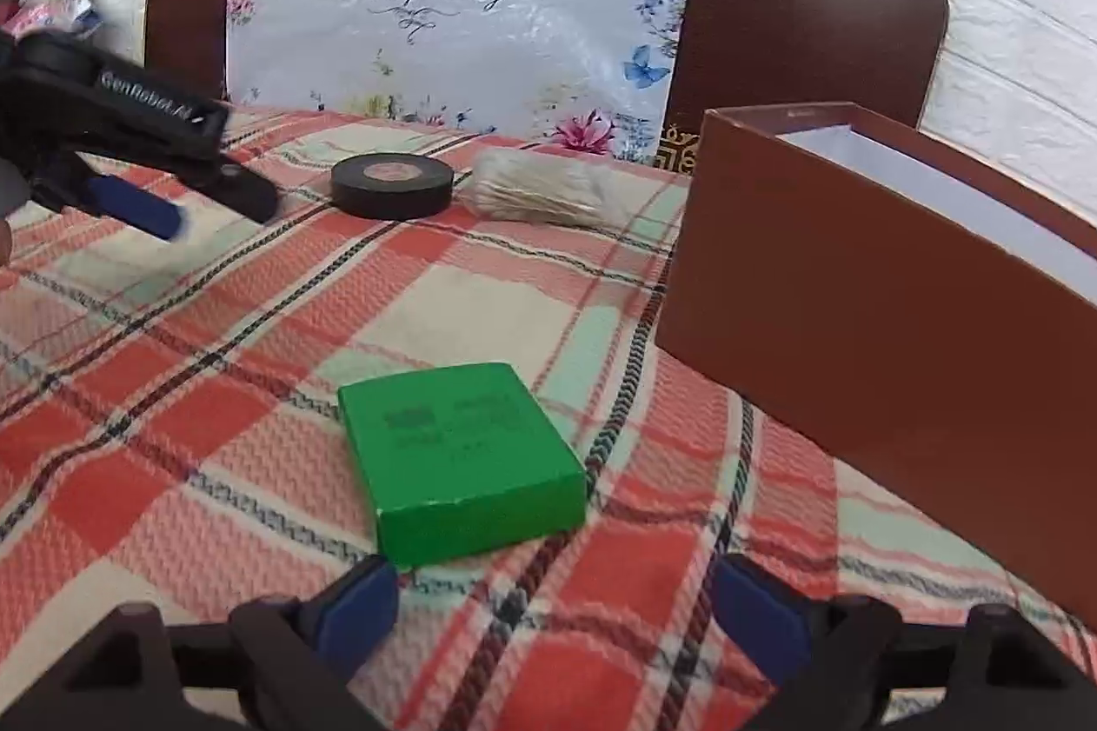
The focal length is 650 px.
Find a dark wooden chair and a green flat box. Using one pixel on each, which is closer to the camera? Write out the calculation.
Dark wooden chair: at (808, 17), depth ~ 39.9 cm
Green flat box: at (459, 461), depth ~ 16.8 cm
Compare the depths: 16.8 < 39.9
Closer: green flat box
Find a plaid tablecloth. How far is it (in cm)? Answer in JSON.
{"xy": [111, 426], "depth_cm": 17.8}
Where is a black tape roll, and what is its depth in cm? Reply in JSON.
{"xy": [391, 184], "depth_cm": 33.9}
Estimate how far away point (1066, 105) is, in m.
0.371
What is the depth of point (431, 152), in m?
0.438
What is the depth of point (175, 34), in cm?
54.3
